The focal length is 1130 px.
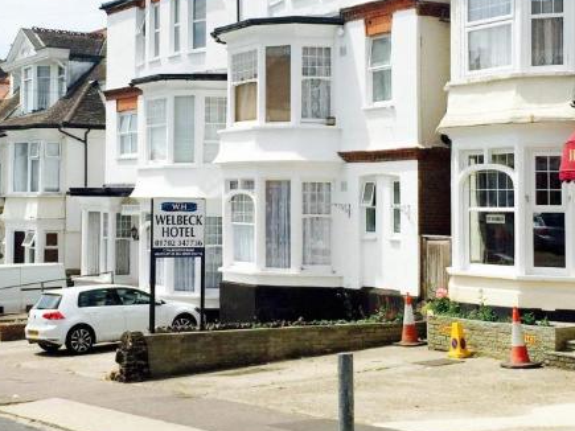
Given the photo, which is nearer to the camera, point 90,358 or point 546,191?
point 546,191

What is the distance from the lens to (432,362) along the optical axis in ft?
66.4

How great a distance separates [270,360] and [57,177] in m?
20.7

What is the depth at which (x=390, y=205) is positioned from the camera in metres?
25.2

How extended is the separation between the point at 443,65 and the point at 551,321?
651 centimetres

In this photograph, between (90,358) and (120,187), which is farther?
(120,187)

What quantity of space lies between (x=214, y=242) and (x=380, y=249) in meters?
7.24

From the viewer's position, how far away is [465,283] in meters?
22.2

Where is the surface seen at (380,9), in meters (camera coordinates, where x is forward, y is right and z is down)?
(25.04, 2.04, -4.56)

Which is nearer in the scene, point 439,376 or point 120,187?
point 439,376

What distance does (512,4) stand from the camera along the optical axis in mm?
20853

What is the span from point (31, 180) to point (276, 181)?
1776 centimetres

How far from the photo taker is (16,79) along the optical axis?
151ft

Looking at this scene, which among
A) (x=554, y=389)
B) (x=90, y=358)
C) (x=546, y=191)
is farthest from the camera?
(x=90, y=358)

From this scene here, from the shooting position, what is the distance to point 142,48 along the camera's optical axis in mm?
36290

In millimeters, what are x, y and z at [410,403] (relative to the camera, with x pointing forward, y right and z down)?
(16443, 1730, 2669)

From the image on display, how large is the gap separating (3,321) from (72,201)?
9.91 metres

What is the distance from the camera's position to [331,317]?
26.2 metres

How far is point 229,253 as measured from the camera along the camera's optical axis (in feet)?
90.5

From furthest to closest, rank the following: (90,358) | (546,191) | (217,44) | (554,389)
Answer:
(217,44) > (90,358) > (546,191) > (554,389)

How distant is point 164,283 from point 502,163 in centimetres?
1297

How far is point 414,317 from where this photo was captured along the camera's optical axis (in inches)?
926

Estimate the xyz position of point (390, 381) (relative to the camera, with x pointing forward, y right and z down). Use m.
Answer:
(18.48, 1.63, 2.65)
